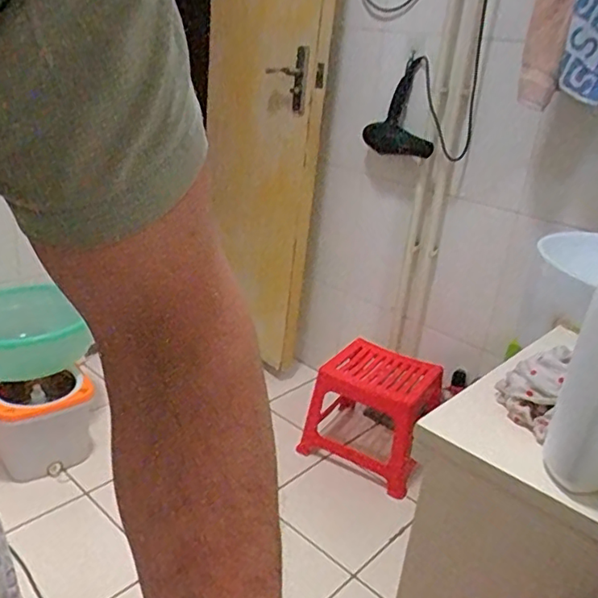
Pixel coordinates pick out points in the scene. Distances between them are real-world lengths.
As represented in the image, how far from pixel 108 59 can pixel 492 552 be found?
0.585m

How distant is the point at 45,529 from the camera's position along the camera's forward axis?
1471 millimetres

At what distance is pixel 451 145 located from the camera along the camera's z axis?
1.520 metres

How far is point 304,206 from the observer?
5.855 ft

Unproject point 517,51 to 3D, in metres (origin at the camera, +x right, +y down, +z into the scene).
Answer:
(0.441, -0.499, 1.189)

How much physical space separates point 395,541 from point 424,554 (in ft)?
2.873

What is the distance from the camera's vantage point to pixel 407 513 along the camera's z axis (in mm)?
1598

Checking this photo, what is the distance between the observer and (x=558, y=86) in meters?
1.075

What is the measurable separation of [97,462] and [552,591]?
4.132 ft

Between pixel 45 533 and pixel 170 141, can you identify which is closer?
pixel 170 141

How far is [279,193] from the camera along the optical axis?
1.796m

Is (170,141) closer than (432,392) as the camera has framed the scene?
Yes

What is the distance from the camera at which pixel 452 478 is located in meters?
0.616

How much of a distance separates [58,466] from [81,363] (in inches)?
10.85

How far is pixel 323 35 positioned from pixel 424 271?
74.1cm

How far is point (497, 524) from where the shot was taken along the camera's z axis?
58.8 cm

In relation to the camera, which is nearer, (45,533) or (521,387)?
(521,387)

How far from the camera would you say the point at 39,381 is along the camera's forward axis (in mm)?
1542

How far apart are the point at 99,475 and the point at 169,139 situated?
1.460 m

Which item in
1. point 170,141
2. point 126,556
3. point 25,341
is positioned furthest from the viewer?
point 25,341

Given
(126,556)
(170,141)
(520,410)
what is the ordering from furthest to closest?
(126,556), (520,410), (170,141)

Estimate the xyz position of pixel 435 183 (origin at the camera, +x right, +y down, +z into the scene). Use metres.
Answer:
(0.381, -0.322, 1.640)

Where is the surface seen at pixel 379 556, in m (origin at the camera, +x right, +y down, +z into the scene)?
(0.201, 0.639, 1.461)
